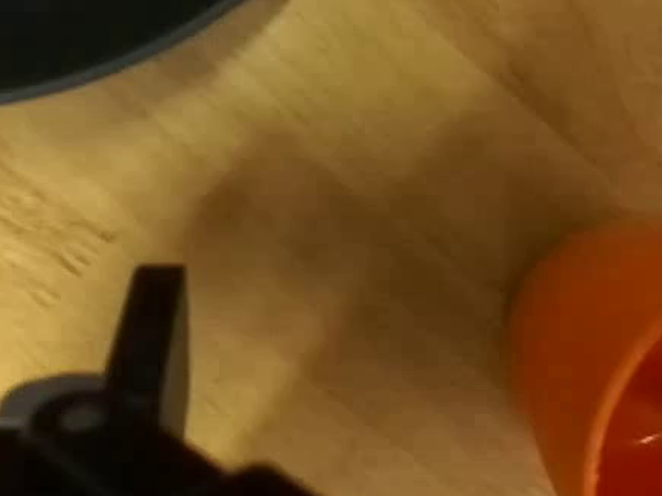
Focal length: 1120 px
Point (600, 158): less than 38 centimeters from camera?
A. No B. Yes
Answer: B
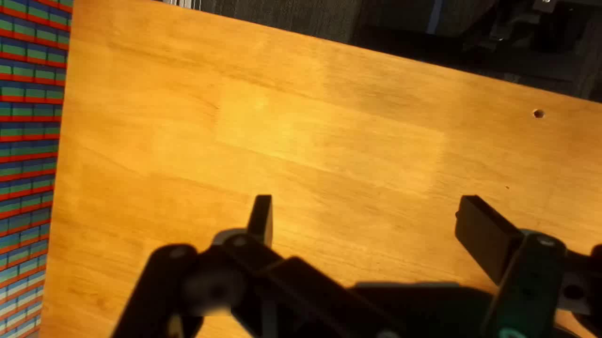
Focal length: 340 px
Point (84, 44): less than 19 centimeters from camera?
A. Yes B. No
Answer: B
